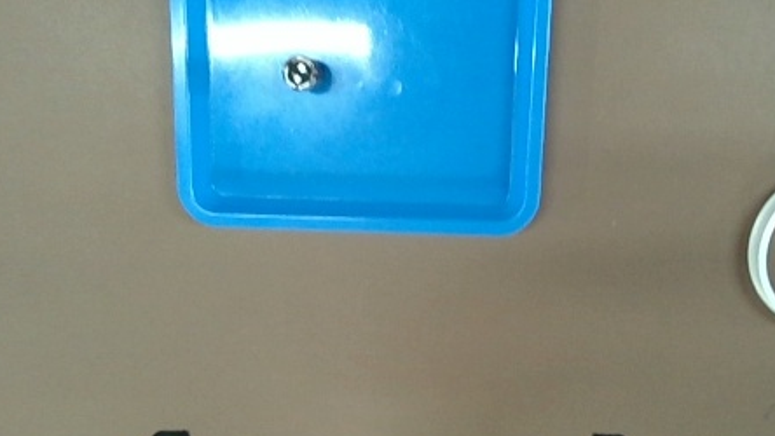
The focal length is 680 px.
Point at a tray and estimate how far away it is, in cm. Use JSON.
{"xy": [526, 86], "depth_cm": 61.3}
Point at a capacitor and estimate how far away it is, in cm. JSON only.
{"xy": [301, 72], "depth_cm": 58.1}
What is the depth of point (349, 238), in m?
0.655
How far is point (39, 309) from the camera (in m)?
0.670
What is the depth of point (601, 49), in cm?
62.1
